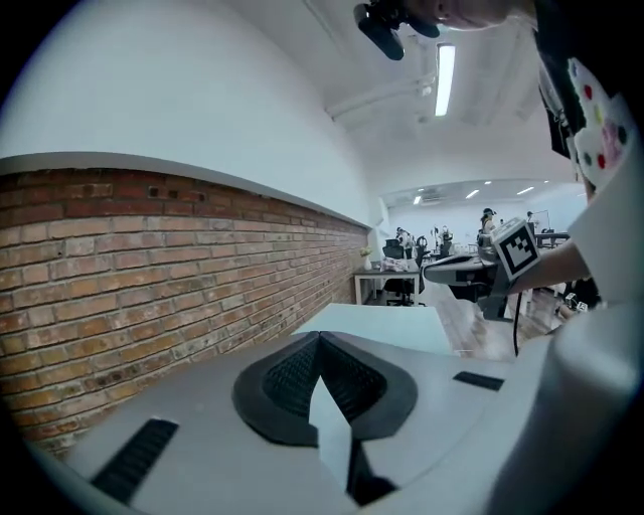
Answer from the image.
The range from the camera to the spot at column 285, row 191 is 76.6 centimetres.
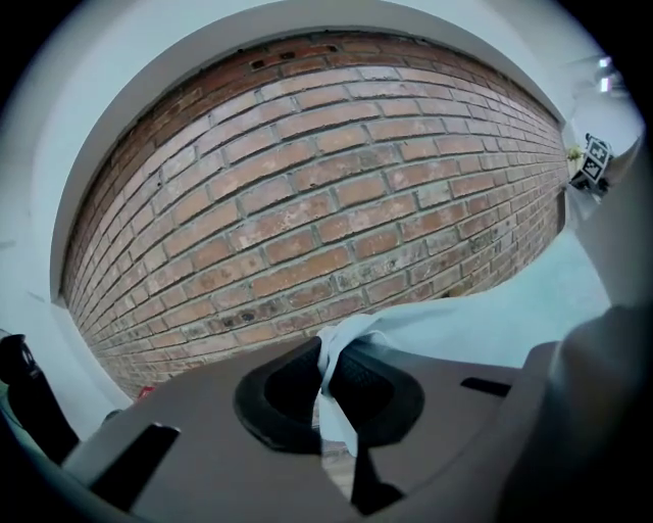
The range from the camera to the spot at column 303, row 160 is 27.2 centimetres.
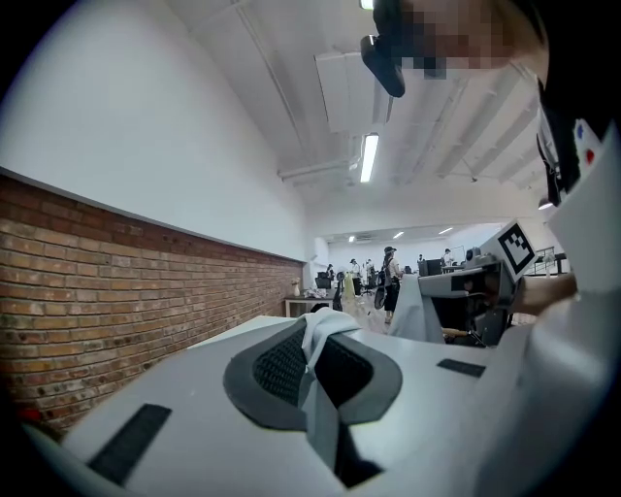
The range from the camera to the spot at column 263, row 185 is 175.7 centimetres.
